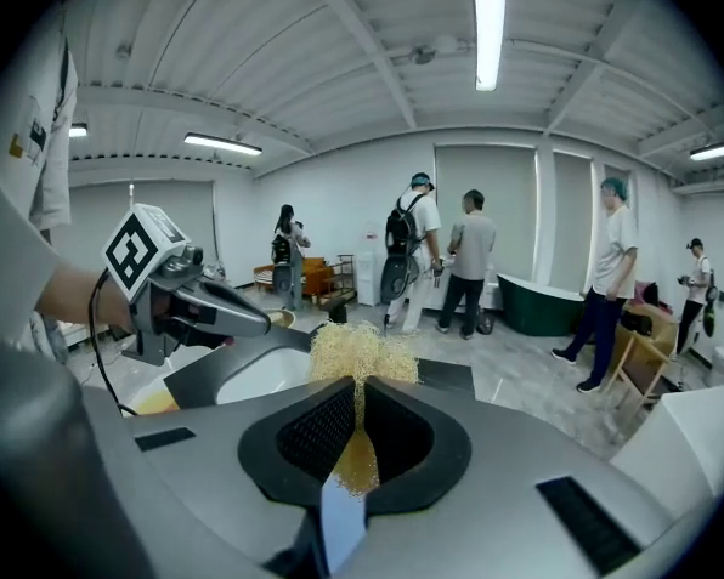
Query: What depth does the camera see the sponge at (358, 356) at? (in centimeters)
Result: 11
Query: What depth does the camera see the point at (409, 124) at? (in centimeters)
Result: 196
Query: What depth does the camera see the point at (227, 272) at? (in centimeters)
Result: 352
